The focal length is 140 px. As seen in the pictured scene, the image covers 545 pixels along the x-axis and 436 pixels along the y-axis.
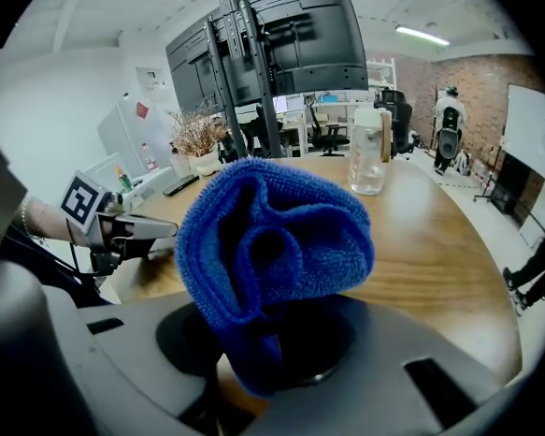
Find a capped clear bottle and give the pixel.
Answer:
(367,152)

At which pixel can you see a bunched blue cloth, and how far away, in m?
(273, 247), 0.070 m

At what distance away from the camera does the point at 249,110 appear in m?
1.551

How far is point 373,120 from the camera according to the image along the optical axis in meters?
0.175

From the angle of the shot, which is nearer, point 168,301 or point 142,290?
point 168,301

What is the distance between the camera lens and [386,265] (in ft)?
0.483

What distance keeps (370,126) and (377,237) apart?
6.89 inches

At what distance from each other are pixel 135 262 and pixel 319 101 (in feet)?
10.855

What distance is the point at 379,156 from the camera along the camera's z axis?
0.204 m

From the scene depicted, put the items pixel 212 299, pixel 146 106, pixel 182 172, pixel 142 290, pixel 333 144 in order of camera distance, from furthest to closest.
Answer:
pixel 333 144
pixel 146 106
pixel 182 172
pixel 142 290
pixel 212 299

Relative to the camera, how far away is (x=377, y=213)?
0.218 metres

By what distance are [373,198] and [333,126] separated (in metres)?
2.244

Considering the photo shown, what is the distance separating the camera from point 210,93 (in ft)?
2.051

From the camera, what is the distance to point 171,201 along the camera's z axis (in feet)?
1.313

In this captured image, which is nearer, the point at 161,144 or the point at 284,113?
the point at 161,144

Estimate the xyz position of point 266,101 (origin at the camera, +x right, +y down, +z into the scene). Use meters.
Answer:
(-0.017, -0.508, 0.509)

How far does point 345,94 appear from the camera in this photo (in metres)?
2.203

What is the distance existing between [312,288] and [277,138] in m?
0.684

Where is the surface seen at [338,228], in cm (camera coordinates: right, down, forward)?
(3.3, 0.5, 6.7)
